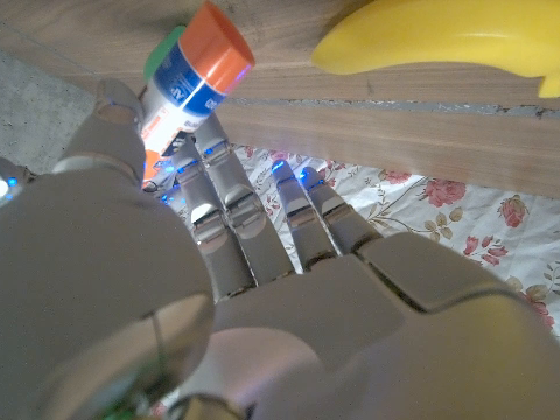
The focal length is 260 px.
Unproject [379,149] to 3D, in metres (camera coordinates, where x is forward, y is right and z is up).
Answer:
(0.434, 0.163, 0.090)

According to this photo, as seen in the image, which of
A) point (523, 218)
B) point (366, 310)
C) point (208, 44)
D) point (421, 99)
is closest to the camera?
point (366, 310)

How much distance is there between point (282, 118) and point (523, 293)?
434 millimetres

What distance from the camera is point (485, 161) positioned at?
351 millimetres

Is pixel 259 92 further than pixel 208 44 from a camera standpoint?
Yes

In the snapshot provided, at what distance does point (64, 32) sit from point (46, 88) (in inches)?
14.85

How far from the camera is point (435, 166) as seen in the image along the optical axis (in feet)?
1.395

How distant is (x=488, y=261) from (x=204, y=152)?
0.481 m

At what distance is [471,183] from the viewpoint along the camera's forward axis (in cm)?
45.4

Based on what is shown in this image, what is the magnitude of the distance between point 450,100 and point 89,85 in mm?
733

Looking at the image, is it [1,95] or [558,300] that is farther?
[1,95]

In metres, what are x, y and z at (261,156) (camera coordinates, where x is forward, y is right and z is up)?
(0.709, -0.050, 0.131)

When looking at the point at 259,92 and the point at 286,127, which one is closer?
the point at 259,92

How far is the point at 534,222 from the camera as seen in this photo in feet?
1.339

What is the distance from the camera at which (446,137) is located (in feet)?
1.049

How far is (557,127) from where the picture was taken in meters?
0.240

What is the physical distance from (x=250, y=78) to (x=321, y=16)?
14.9cm

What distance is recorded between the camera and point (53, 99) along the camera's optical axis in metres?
0.638

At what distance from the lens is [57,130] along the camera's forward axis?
0.657m

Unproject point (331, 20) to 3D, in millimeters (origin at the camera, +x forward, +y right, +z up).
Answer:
(197, 38, 129)

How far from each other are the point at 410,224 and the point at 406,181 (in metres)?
0.080

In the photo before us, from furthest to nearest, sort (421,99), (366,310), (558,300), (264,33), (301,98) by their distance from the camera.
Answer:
(558,300)
(301,98)
(421,99)
(264,33)
(366,310)

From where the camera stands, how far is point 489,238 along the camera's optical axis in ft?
1.410
